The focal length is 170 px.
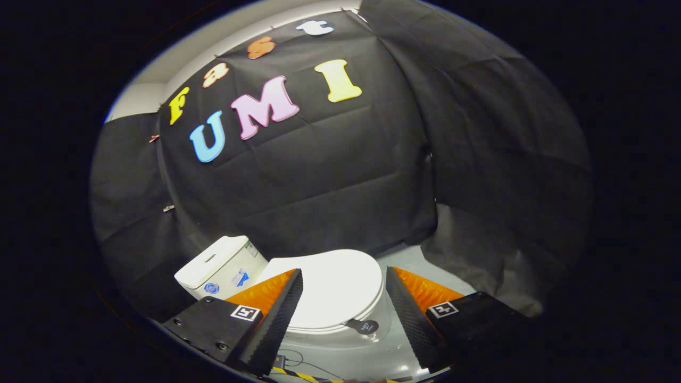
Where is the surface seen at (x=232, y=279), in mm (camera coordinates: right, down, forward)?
(-392, 341, 423)

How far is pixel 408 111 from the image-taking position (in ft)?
2.461

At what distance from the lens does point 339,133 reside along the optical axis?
80.3cm

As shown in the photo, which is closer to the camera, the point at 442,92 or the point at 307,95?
the point at 442,92

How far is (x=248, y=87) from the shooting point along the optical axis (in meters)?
0.699

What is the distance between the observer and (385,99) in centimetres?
73.2

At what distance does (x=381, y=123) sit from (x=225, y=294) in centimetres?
106.6

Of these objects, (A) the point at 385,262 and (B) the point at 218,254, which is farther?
(A) the point at 385,262

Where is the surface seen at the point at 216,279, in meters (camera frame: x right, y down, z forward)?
(-0.417, 0.316, 0.358)

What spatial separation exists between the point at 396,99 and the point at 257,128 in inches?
30.20

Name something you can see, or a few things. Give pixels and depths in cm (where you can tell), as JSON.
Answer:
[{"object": "white oval plastic toilet lid", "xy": [332, 287]}, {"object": "white cistern", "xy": [221, 266], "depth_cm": 40.3}]

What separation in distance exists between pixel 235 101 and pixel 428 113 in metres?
1.079

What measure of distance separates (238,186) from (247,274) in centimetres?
63.9

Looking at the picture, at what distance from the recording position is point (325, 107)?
0.756 meters

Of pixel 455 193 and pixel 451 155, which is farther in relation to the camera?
pixel 455 193

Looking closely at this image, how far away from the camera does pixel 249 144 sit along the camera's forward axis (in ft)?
2.692

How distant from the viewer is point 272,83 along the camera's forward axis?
69.9 centimetres

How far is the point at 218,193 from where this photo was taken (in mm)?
921
